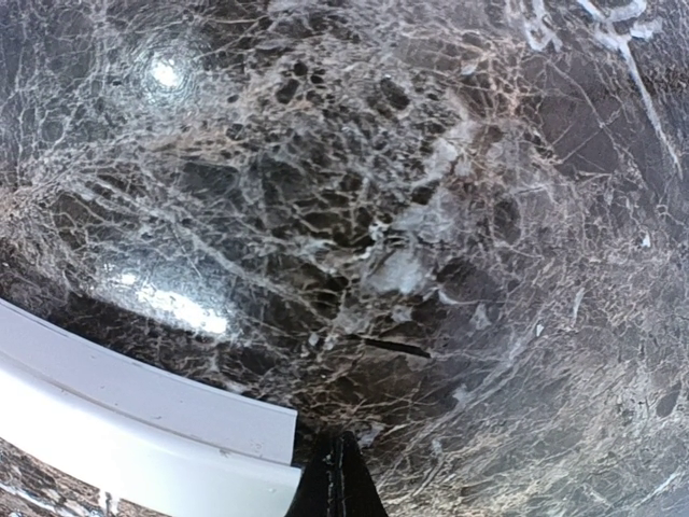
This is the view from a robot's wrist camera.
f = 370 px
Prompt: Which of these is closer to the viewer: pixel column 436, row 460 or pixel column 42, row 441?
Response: pixel column 42, row 441

